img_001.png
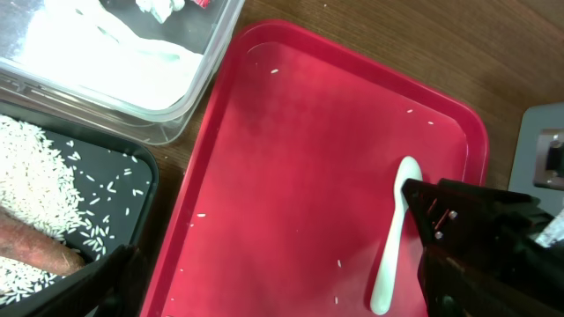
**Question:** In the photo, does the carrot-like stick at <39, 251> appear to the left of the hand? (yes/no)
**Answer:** yes

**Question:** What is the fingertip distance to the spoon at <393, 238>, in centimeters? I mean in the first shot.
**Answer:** 23.3

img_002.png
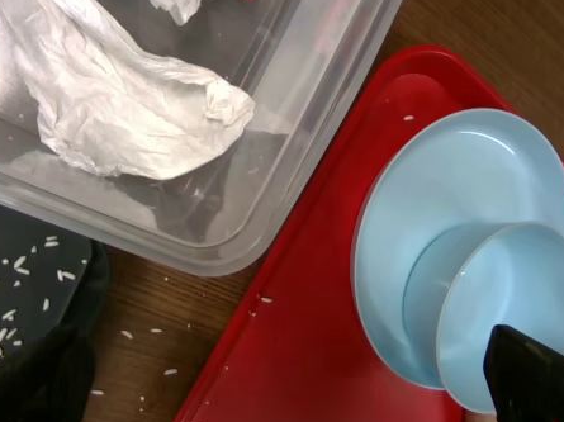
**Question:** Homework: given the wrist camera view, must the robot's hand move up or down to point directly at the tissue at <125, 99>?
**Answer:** up

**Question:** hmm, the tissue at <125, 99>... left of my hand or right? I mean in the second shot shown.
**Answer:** left

